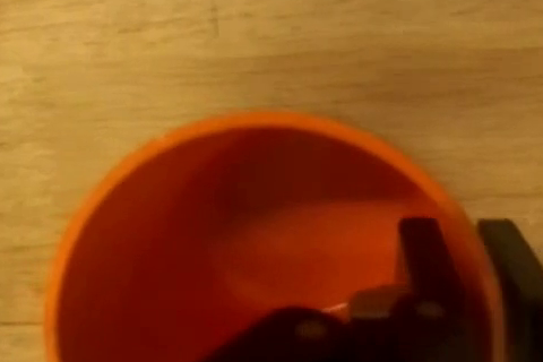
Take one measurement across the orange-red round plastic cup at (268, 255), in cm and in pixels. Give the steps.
Real span ≈ 7.5 cm
Edge pixels: (47, 294), (469, 220)
Apparent span = √((469 − 47)² + (294 − 220)²) = 428 px
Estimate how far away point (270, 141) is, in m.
0.203
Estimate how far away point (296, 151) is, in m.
0.204
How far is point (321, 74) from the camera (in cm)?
21.3
